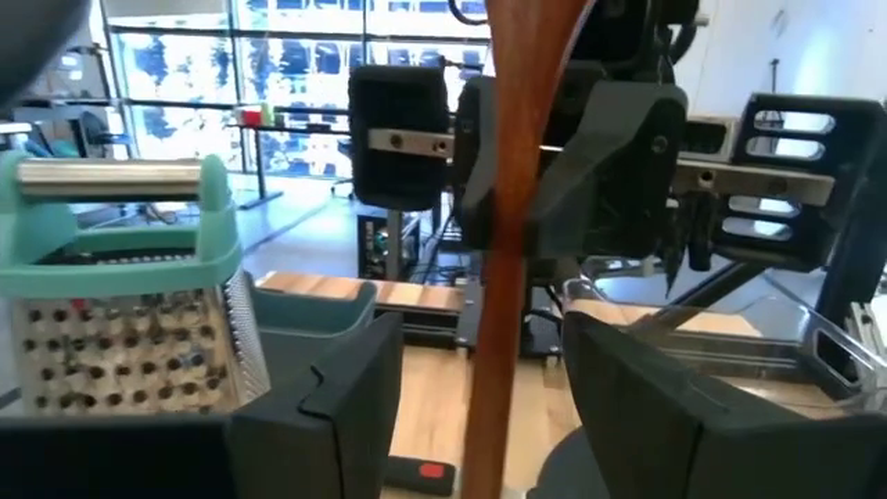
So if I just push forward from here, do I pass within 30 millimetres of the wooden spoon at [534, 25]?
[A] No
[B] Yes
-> A
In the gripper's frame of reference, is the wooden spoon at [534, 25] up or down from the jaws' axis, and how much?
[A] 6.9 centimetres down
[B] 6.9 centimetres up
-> B
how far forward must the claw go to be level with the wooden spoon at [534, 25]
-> 1.1 centimetres
